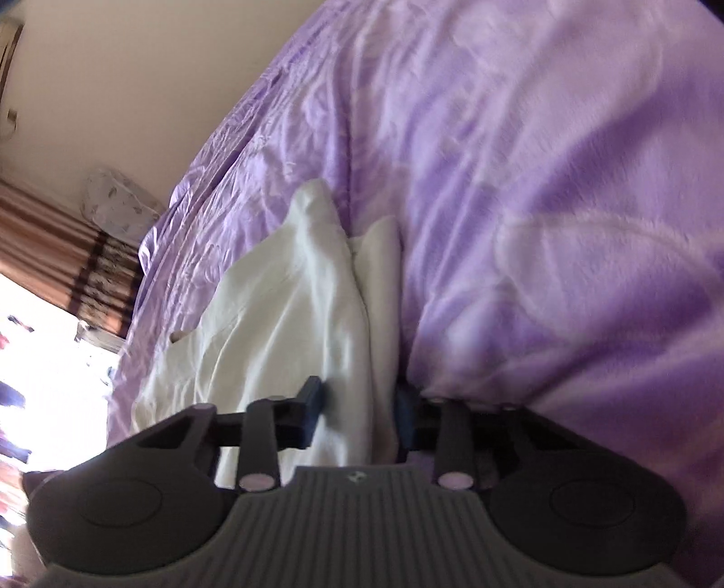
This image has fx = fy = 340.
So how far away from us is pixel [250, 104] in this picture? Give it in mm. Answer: 694 mm
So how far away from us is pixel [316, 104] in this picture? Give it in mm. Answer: 301 mm
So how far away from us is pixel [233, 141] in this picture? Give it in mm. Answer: 616 mm
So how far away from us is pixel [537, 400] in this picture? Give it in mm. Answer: 92 mm
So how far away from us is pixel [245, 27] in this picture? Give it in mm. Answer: 1128 mm
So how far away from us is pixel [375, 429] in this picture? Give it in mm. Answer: 113 mm
